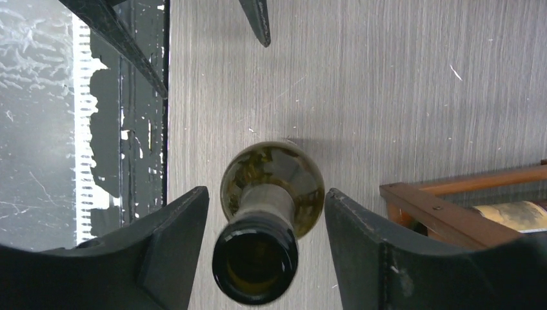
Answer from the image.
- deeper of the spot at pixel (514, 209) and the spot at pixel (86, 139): The spot at pixel (86, 139)
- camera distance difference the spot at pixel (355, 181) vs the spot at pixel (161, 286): 28.4 cm
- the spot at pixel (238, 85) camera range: 36.9 cm
